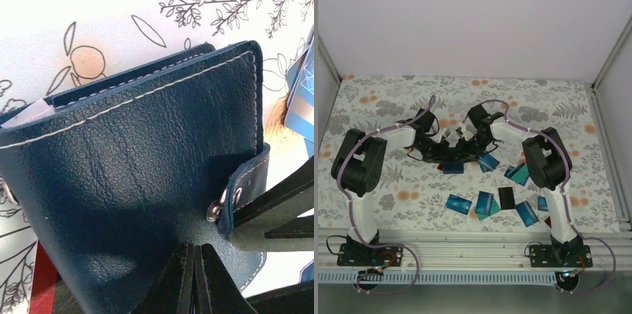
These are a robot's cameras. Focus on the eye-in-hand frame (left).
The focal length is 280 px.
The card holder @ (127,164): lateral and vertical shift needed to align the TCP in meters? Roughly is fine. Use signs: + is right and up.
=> [-0.02, 0.04]
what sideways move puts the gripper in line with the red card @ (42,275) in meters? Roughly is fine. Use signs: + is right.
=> -0.05
